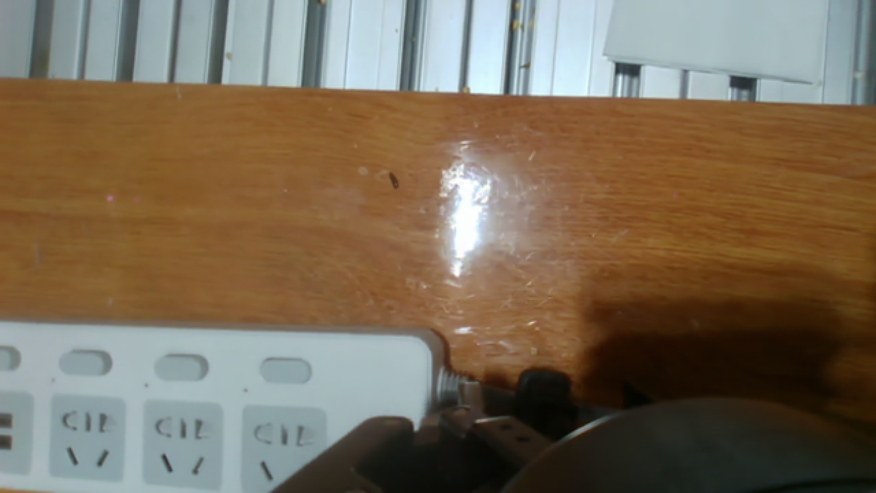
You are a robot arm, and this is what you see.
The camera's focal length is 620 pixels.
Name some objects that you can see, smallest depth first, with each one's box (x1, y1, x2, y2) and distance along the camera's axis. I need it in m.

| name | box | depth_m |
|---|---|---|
| white flat panel | [823, 0, 861, 104] | 0.245 |
| white flat panel | [605, 0, 827, 84] | 0.248 |
| white flat panel | [757, 79, 823, 104] | 0.249 |
| white power strip | [0, 322, 443, 493] | 0.250 |
| white flat panel | [687, 73, 730, 100] | 0.252 |
| white flat panel | [641, 66, 683, 99] | 0.255 |
| white flat panel | [589, 0, 615, 97] | 0.258 |
| white flat panel | [552, 0, 613, 96] | 0.260 |
| white flat panel | [530, 0, 561, 96] | 0.261 |
| white flat panel | [465, 0, 512, 94] | 0.266 |
| white flat panel | [419, 0, 467, 92] | 0.268 |
| white flat panel | [349, 0, 407, 90] | 0.272 |
| white flat panel | [320, 0, 379, 89] | 0.276 |
| white flat panel | [241, 0, 308, 86] | 0.280 |
| white flat panel | [223, 0, 271, 85] | 0.282 |
| white flat panel | [174, 0, 224, 84] | 0.286 |
| white flat panel | [134, 0, 177, 82] | 0.290 |
| white flat panel | [85, 0, 126, 81] | 0.293 |
| white flat panel | [48, 0, 88, 79] | 0.295 |

